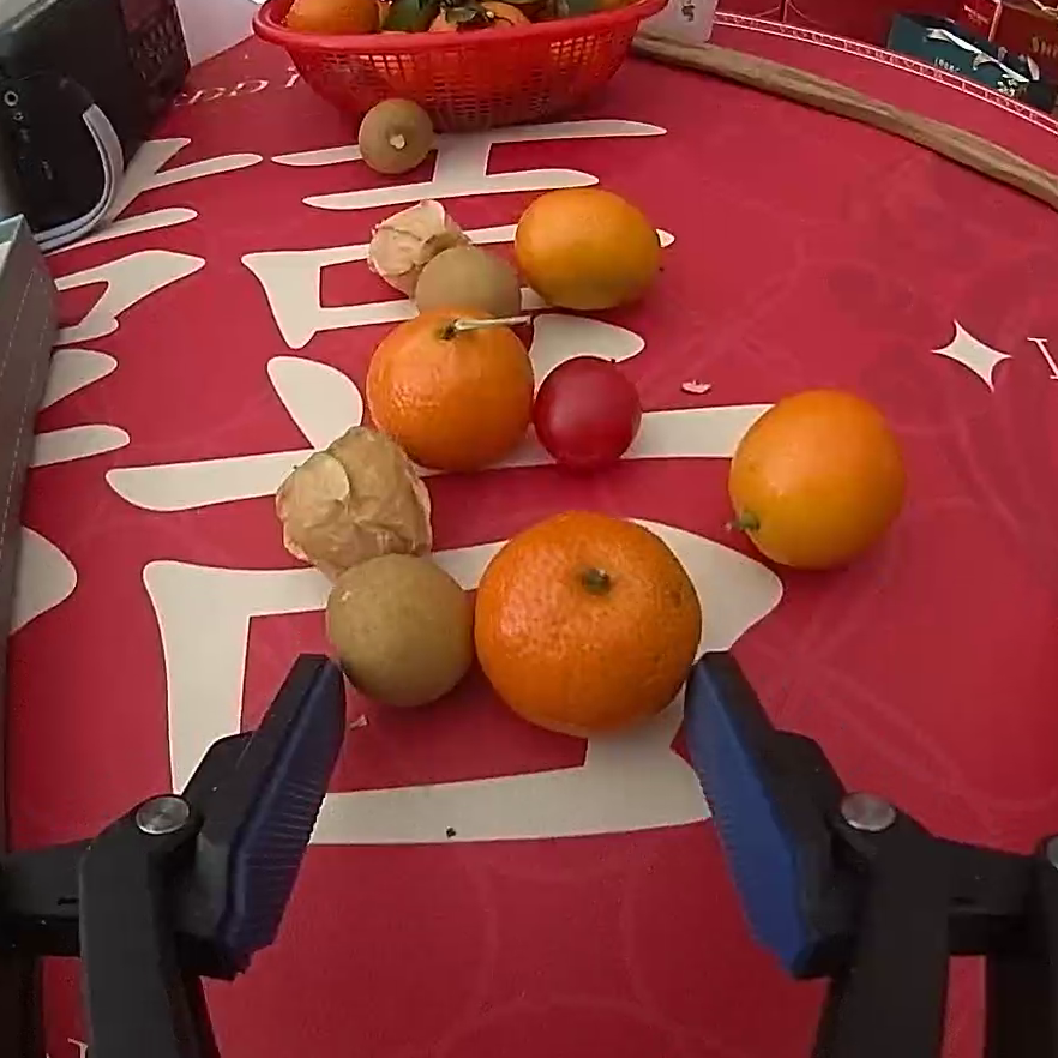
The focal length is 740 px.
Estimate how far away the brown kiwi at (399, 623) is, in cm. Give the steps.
Real size: about 2.6 cm
Edge pixels: (398, 554), (401, 706)
Size in the image = sqrt((401 - 398)^2 + (706 - 554)^2) = 152 px
Depth = focal length * real size / size in the image = 740 * 2.6 / 152 = 12.7 cm
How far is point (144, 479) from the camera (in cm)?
16.4
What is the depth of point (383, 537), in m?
0.13
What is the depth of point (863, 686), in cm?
12.7
